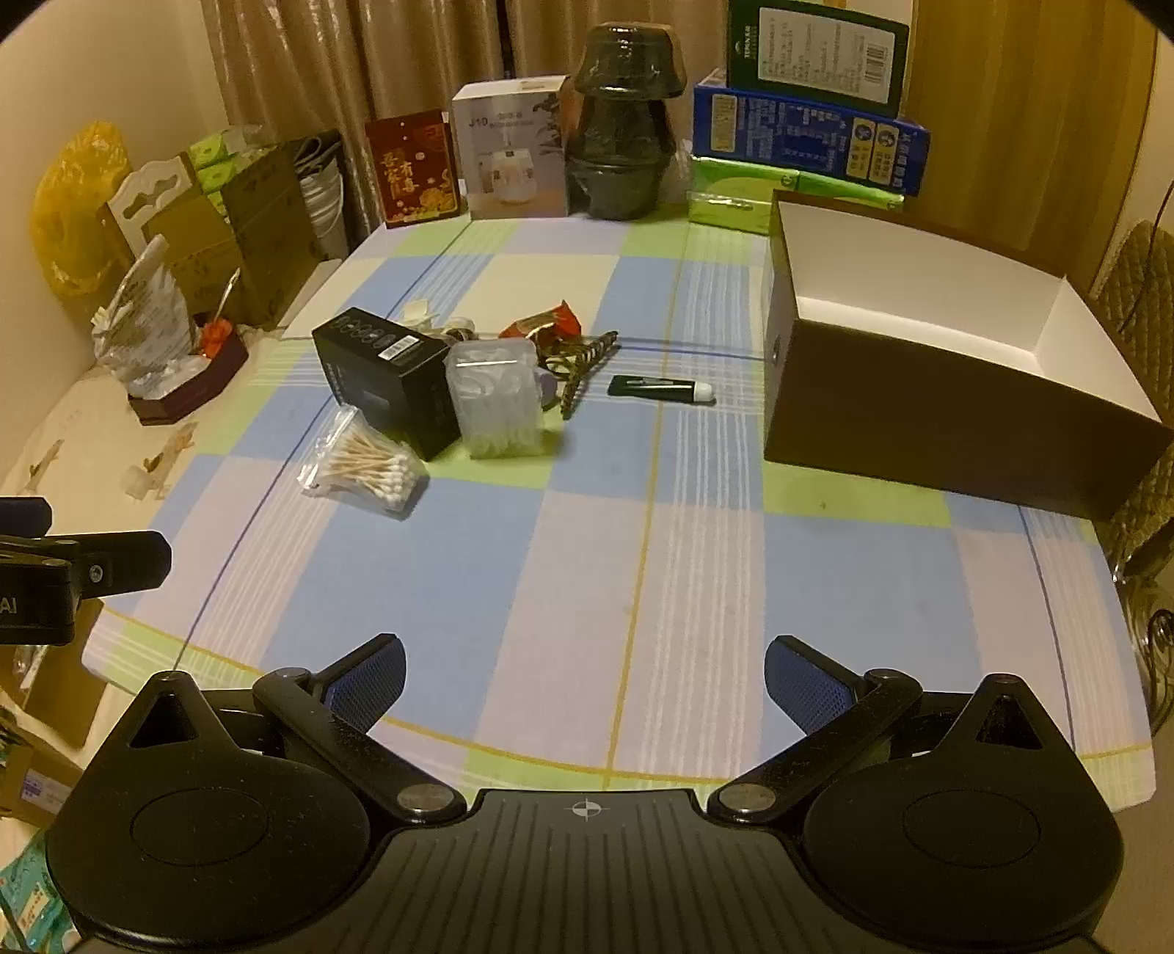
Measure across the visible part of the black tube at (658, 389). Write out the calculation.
True size ~ 8.2 cm
Edges: (608, 385), (714, 394)
Size in pixels = sqrt((714 - 608)**2 + (394 - 385)**2) = 106 px
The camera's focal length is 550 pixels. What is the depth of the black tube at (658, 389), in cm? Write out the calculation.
Distance from the camera = focal length * true size / size in pixels = 550 * 8.2 / 106 = 42.5 cm
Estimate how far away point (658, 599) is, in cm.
30.7
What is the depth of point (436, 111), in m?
0.521
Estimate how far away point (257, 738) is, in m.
0.077
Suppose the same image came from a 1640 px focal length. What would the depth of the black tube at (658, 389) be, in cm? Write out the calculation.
Distance from the camera = focal length * true size / size in pixels = 1640 * 8.2 / 106 = 126.9 cm
